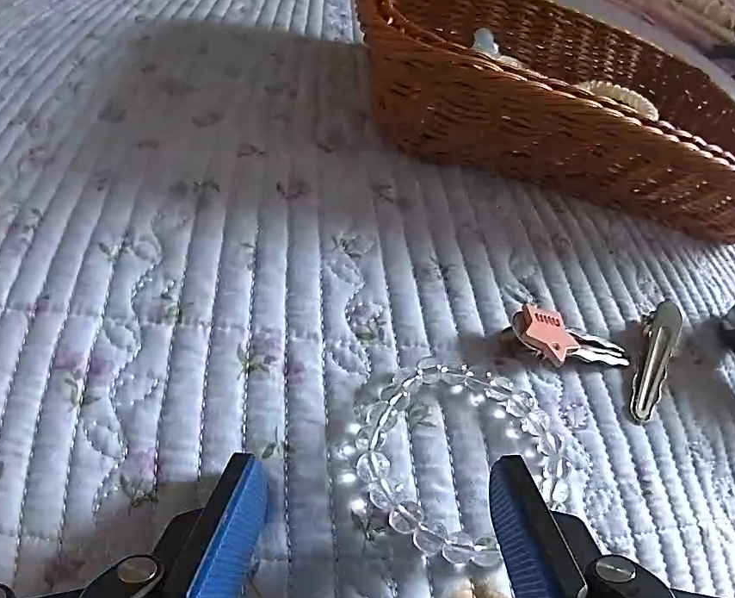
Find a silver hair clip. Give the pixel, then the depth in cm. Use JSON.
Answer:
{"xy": [651, 362], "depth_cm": 17.9}

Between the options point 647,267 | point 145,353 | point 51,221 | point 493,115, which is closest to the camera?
point 145,353

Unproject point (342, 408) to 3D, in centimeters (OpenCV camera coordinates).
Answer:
(-0.7, 2.9, 14.1)

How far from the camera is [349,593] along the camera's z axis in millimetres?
108

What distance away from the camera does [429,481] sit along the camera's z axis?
13.3 cm

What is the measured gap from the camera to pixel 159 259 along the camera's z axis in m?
0.159

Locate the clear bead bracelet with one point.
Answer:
[453, 452]

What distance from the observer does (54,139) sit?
0.185m

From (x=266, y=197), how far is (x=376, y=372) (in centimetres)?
8.0

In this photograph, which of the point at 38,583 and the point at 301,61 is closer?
the point at 38,583

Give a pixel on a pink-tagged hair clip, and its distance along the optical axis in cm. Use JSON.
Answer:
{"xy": [552, 336], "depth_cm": 16.5}

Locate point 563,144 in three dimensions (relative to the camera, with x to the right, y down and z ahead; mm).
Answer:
(84, -68, 213)

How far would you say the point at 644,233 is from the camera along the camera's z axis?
252 millimetres

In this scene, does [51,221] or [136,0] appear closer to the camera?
[51,221]

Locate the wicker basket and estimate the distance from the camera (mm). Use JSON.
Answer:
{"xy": [565, 142], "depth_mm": 211}

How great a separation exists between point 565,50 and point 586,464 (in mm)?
296

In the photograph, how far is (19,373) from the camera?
0.120 meters

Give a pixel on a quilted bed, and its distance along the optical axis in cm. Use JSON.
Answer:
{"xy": [66, 289], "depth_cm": 14.2}

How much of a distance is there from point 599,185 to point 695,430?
12.7 cm

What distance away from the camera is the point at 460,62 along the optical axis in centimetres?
17.1

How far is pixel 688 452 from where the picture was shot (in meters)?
0.163

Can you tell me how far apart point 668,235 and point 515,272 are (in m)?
0.128
